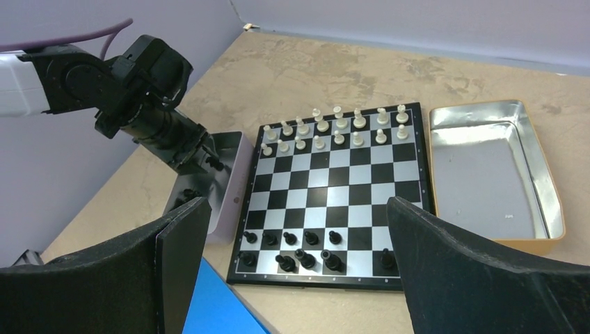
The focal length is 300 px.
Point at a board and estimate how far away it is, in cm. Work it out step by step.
Position in the image: (320, 191)
Edge pixels: (245, 189), (433, 197)
Span in pixels = sqrt((433 - 245)^2 + (197 - 189)^2) = 188 px
Actual span ≈ 28.2 cm
Depth = focal length * actual span / span in pixels = 300 * 28.2 / 188 = 45.0 cm
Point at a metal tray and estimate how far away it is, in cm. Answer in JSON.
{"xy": [497, 198], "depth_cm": 37.2}
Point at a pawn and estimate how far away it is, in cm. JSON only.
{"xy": [402, 131], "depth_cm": 44.0}
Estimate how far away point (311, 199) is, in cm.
44.5
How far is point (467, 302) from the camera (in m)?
0.078
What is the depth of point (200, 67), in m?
0.776
